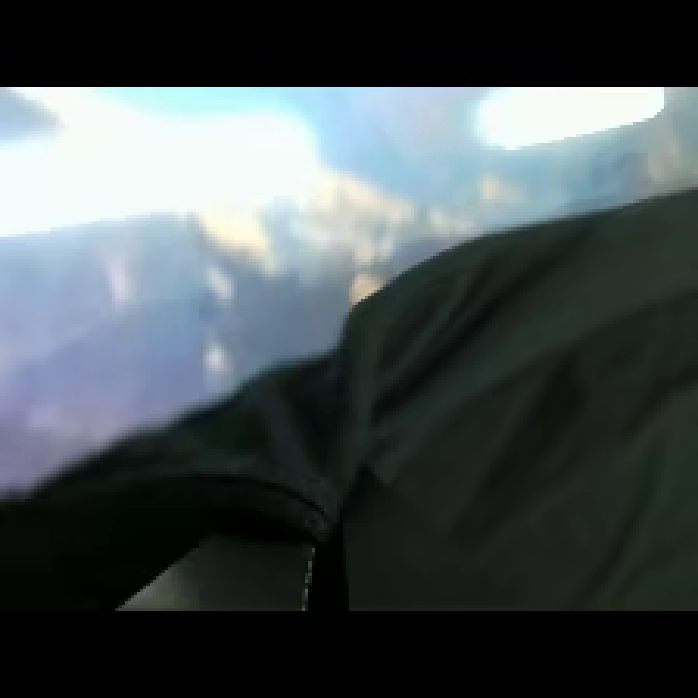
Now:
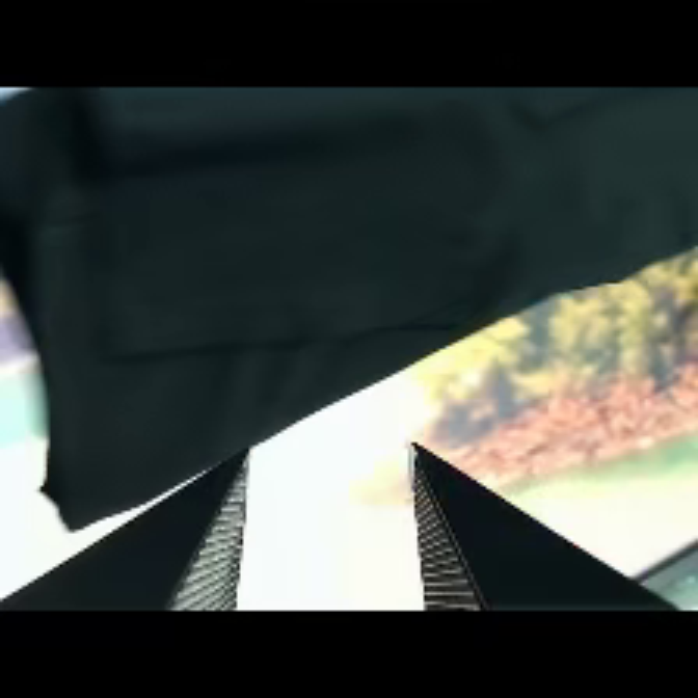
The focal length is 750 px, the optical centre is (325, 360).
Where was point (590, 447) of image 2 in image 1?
out of view
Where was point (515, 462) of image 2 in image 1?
out of view
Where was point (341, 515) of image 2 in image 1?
out of view
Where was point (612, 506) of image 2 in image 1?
out of view
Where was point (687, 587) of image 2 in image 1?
out of view
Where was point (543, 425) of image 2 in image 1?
out of view
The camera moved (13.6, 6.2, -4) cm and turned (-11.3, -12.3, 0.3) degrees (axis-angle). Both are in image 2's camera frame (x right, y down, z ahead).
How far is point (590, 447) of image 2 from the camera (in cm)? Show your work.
Same point in image 1: out of view, so can't triangulate
Depth by eye ≈ 45.4 cm
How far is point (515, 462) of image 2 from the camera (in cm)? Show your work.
Same point in image 1: out of view, so can't triangulate
Depth by eye ≈ 43.5 cm
